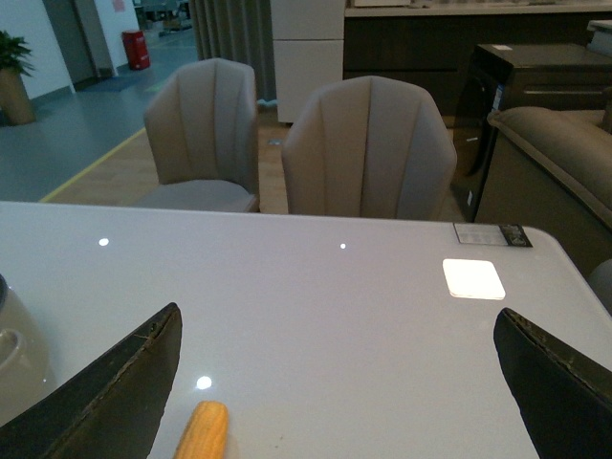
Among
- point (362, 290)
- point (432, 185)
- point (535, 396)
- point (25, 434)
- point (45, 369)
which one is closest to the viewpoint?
point (25, 434)

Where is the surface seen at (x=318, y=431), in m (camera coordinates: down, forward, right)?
(0.223, 0.426, 0.014)

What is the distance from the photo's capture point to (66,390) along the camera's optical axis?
6.8 centimetres

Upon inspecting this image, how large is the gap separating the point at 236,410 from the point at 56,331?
1.031ft

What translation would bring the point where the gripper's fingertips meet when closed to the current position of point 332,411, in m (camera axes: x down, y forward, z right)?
(0.188, 0.349, 0.023)

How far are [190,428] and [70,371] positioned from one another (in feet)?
0.735

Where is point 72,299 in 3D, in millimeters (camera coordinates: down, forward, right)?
(108, 618, -383)

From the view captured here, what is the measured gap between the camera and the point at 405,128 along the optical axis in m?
1.006

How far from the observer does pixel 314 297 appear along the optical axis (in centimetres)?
62.1

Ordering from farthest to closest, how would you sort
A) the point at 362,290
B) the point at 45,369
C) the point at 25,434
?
the point at 362,290 → the point at 45,369 → the point at 25,434

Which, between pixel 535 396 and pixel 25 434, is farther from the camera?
pixel 535 396

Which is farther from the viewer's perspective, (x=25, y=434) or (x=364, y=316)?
(x=364, y=316)

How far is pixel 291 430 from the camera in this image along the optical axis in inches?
16.73

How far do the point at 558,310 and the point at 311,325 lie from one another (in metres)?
0.390

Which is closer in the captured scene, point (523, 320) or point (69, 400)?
point (69, 400)

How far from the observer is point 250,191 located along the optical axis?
56.38 inches

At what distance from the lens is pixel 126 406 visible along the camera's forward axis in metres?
0.074

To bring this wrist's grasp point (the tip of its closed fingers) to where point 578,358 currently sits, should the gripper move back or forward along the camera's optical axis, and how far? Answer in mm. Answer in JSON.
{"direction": "back", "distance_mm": 22}

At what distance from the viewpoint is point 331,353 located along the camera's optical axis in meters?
0.524

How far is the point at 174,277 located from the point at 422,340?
1.388 ft

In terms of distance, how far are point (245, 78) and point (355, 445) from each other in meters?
1.129

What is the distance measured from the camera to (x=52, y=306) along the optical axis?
0.604 metres

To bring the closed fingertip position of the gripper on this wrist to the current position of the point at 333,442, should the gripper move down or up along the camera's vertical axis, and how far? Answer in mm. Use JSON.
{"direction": "down", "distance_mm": 207}

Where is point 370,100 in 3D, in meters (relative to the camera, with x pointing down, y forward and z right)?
(-0.356, 1.016, 0.172)

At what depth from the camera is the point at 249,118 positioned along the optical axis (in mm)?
1270

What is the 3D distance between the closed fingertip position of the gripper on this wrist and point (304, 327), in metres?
0.480

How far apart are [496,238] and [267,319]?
487 millimetres
